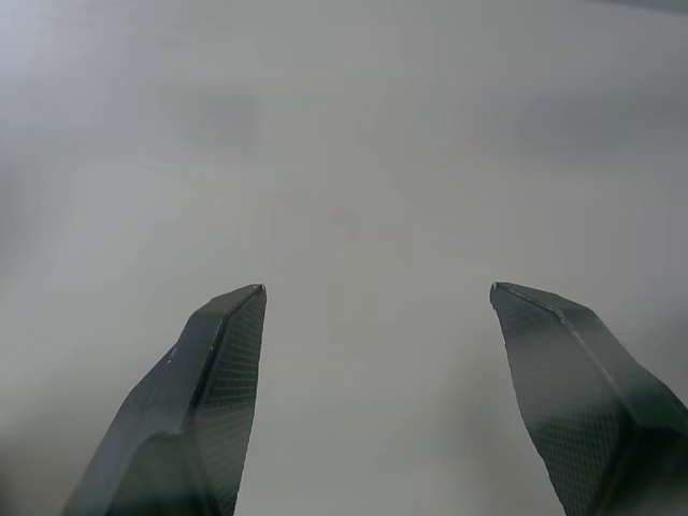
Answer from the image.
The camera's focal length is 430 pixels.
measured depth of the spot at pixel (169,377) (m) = 0.063
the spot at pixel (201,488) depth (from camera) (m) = 0.061
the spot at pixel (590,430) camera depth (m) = 0.064
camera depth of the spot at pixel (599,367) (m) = 0.063
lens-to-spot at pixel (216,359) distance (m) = 0.066
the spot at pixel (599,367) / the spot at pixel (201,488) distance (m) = 0.062
